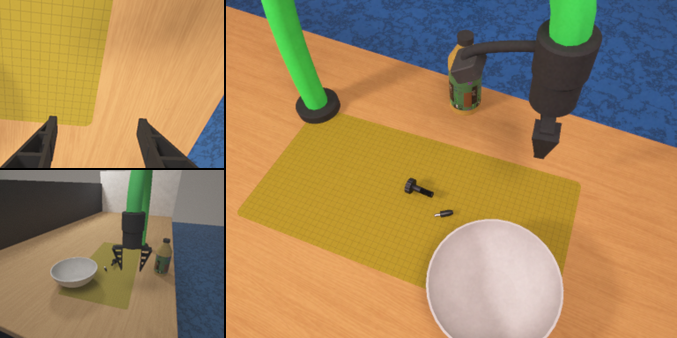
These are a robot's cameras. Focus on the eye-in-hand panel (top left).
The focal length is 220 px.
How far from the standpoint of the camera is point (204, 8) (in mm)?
240

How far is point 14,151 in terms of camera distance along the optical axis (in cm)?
31.0

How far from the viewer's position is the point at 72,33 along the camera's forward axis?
0.23m

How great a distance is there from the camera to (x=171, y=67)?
27.1 cm

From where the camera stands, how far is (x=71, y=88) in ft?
0.88

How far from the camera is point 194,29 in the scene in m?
0.25

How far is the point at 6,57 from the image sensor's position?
0.777 ft

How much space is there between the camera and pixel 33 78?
25.5 cm

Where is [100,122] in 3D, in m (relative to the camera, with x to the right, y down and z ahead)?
(-0.017, 0.053, 0.301)

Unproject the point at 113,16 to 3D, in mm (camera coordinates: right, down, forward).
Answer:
(0, -71, 231)

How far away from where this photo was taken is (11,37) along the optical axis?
22.6 centimetres
